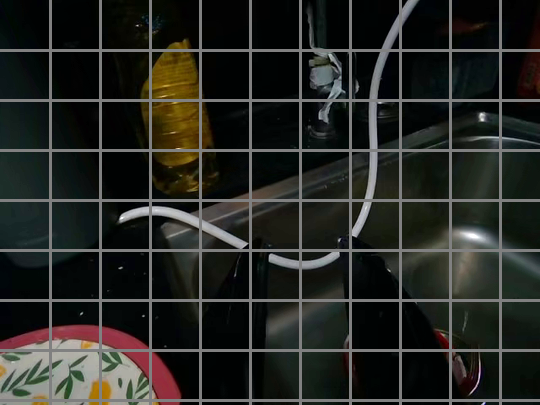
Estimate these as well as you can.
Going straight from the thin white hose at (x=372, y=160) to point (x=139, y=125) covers 29.1 cm.
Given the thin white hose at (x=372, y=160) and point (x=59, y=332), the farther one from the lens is the thin white hose at (x=372, y=160).
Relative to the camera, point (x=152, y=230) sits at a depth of 36.7 cm.
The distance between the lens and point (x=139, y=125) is 37.4 cm.
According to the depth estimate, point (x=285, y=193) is 43.2 cm from the camera.
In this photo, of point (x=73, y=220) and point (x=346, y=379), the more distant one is point (x=346, y=379).
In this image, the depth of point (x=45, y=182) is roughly 28.9 cm.
